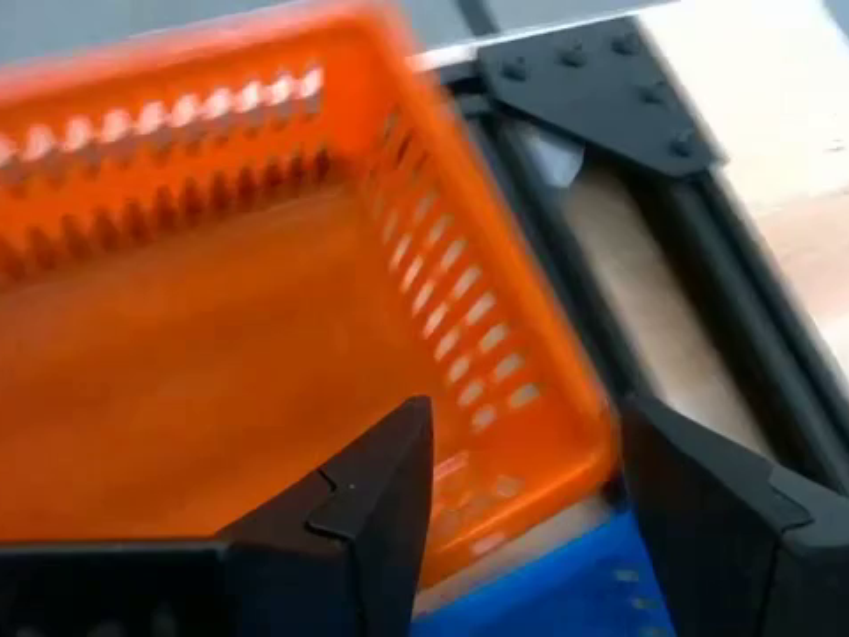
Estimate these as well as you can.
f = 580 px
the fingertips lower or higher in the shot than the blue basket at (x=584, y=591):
higher
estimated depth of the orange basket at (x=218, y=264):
0.162 metres
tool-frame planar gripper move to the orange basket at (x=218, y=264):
0.085 metres left / 0.013 metres up
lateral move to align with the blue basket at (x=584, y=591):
0.014 metres right
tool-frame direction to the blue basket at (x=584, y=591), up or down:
down
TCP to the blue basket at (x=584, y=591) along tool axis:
0.009 metres
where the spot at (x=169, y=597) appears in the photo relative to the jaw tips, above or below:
below
